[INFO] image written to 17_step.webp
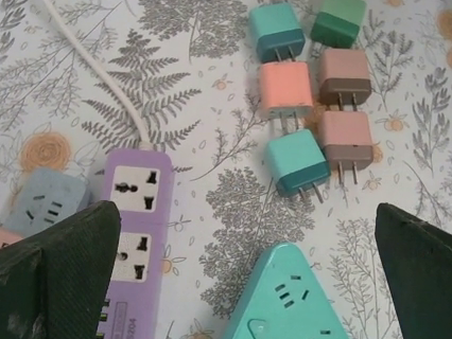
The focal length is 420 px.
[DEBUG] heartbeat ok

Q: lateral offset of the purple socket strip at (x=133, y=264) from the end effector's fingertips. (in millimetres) left by 78mm
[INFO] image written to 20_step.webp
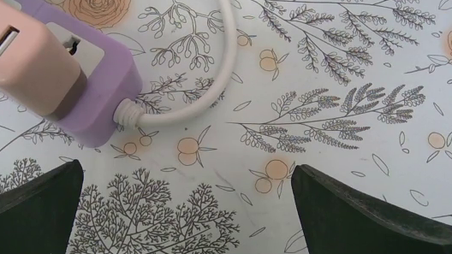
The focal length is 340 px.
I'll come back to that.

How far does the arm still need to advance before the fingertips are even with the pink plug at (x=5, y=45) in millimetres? 9mm
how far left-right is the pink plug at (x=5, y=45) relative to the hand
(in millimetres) left by 59mm
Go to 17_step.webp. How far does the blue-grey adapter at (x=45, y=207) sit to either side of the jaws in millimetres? left by 146mm
